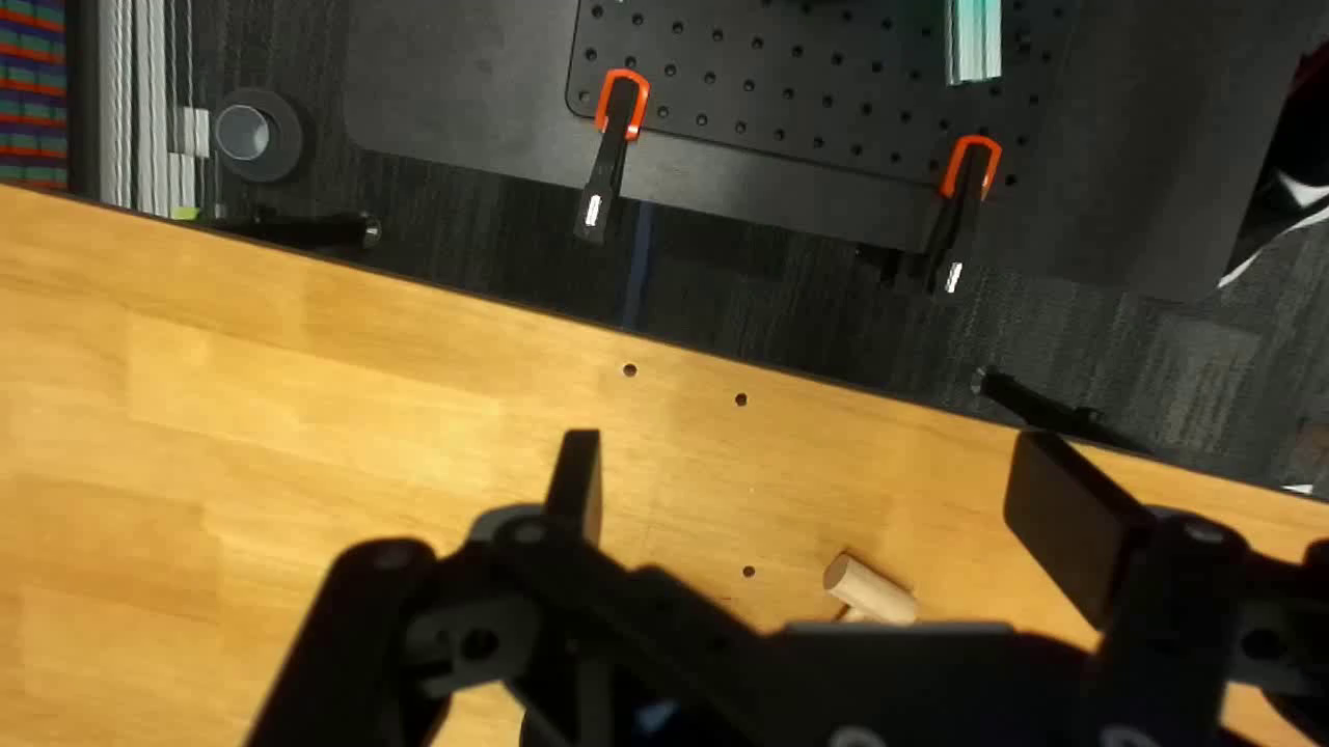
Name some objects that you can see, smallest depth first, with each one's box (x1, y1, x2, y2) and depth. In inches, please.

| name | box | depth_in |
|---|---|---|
| black orange clamp | [921, 135, 1002, 295] | 18.9 |
| black perforated board | [566, 0, 1078, 187] | 18.9 |
| black orange clamp | [573, 68, 650, 245] | 19.0 |

